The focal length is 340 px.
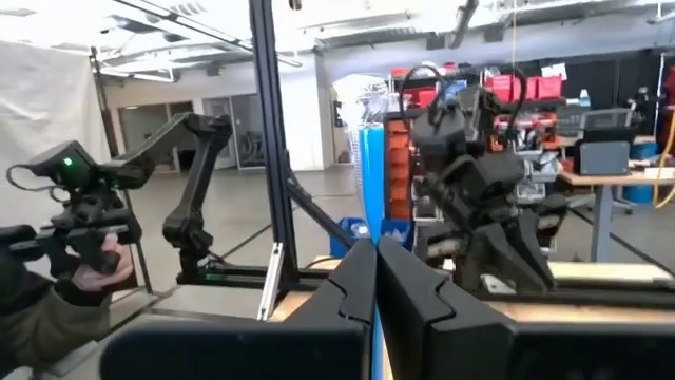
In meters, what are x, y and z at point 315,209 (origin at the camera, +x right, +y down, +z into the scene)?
(-0.044, 0.034, 0.657)

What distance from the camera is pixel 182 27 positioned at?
154.55 inches

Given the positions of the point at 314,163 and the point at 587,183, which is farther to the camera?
the point at 314,163

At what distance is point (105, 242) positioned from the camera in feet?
1.758

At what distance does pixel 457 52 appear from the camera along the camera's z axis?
4525 millimetres

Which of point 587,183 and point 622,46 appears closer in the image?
point 587,183

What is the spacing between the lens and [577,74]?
12.001 ft

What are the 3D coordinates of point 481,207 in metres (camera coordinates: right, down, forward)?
(0.156, 0.017, 0.371)

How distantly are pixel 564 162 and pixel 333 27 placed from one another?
351.7cm

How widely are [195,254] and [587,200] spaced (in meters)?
3.687

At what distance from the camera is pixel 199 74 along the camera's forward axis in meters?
5.045

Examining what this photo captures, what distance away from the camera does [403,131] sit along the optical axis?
2488 mm

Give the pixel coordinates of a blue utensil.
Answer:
(368, 179)

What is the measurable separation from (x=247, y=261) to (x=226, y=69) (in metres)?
3.278

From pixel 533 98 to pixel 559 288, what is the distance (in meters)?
1.564

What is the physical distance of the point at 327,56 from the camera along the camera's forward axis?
16.359 ft

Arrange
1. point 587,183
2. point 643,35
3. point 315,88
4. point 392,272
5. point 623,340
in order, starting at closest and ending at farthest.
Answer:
point 623,340 → point 392,272 → point 587,183 → point 643,35 → point 315,88

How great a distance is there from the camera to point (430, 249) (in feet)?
1.194
